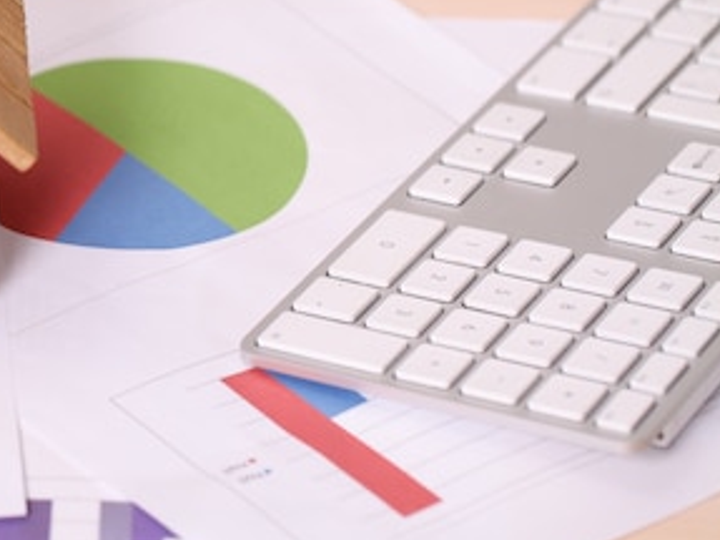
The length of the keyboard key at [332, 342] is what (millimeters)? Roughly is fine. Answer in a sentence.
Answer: The actual length of the keyboard key at [332, 342] is close to 36 mm.
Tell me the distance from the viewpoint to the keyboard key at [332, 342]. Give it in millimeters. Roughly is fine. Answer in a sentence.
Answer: Relative to the camera, the keyboard key at [332, 342] sits at a depth of 838 mm.
